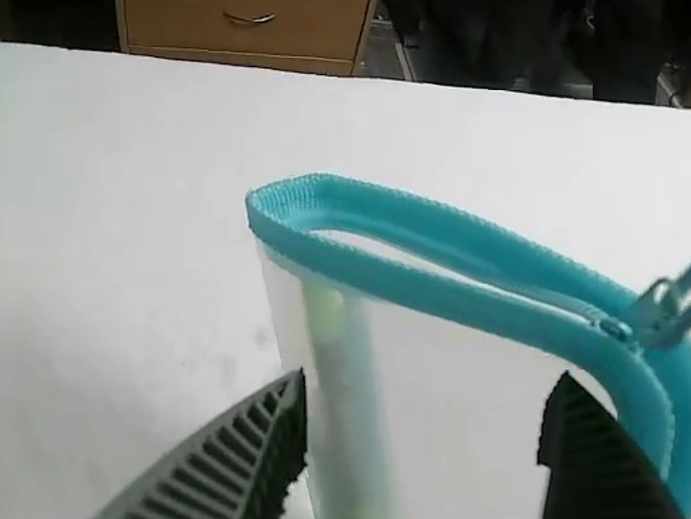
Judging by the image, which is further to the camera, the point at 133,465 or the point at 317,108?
the point at 317,108

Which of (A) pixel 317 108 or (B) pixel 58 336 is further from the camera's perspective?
(A) pixel 317 108

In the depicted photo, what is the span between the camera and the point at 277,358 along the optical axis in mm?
332

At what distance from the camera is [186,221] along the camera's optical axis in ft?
1.185

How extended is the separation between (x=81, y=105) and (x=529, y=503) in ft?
1.154

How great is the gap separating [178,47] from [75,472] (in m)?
1.107

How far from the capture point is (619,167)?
474mm

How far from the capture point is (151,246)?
1.141ft

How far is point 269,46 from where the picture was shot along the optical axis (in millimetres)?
1277

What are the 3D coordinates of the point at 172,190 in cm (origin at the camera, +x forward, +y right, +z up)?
(37.0, -10.5, 4.2)

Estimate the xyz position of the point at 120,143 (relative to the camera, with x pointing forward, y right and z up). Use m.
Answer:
(0.378, -0.141, 0.073)

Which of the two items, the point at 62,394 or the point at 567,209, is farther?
the point at 567,209

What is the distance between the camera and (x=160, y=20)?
1.177 meters

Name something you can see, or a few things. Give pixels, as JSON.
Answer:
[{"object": "pouch", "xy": [418, 240]}, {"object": "slider", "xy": [649, 317]}]

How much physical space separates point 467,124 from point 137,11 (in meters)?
0.922

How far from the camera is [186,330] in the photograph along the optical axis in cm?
32.8

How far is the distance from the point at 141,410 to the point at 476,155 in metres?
0.285

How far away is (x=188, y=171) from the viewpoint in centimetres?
38.0
